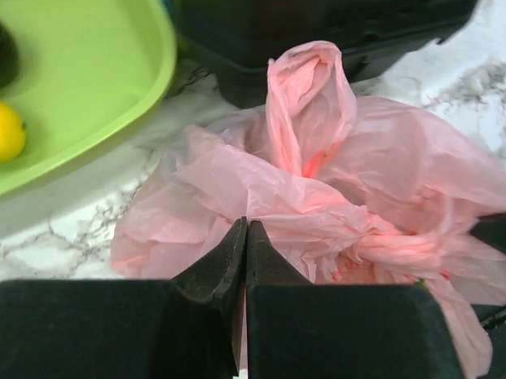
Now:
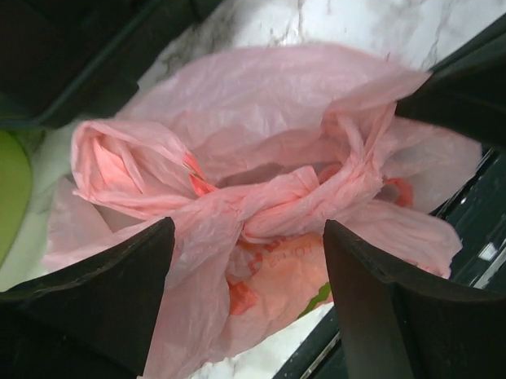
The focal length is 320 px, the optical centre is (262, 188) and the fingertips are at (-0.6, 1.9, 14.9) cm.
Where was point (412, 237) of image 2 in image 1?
[466, 338]
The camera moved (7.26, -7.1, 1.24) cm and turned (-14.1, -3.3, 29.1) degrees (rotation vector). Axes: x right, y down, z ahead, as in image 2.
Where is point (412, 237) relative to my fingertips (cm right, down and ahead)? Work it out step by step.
Match in image 1: (466, 338)
Lens distortion: small
Corrected for the turn = (466, 338) rotated by (14.1, 3.3, -29.1) degrees = (512, 139)
Parallax in x = 512 - 412 = 100 px
Pixels from centre = 512 - 262 = 250 px
Depth = (focal length * move right - pixels from centre * move ahead) / parallax = (320 * 7.26 - 250 * 1.24) / 100 = (2323.2 - 310) / 100 = 2013.2 / 100 = 20.1 cm
Right of the camera = (x - centre x) * depth / focal length = (412 - 262) * 20.1 / 320 = 9.4 cm
Down from the camera = (y - centre y) * depth / focal length = (237 - 188) * 20.1 / 320 = 3.1 cm
From the fingertips = (right, down, depth) - fingertips = (9.4, 3.1, 20.1) - (-0.6, 1.9, 14.9) = (10.0, 1.2, 5.2) cm
Between the fingers? no
